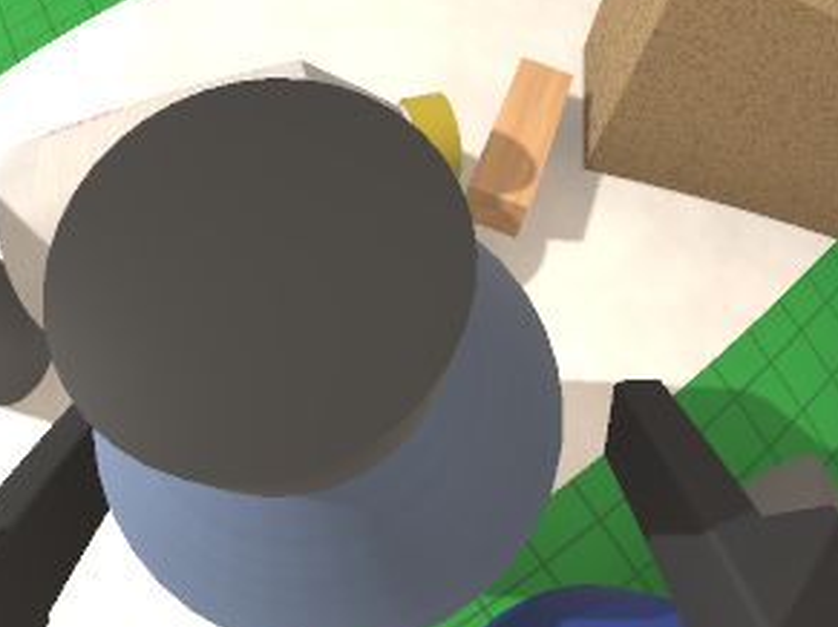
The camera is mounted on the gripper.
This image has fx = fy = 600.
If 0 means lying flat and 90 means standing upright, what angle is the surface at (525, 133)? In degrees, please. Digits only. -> 0
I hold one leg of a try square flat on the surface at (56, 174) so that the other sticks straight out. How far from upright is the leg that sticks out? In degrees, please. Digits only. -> 4
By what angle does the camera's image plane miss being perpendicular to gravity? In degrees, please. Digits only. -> 21
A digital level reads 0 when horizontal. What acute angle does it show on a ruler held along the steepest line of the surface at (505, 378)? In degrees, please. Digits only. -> 55
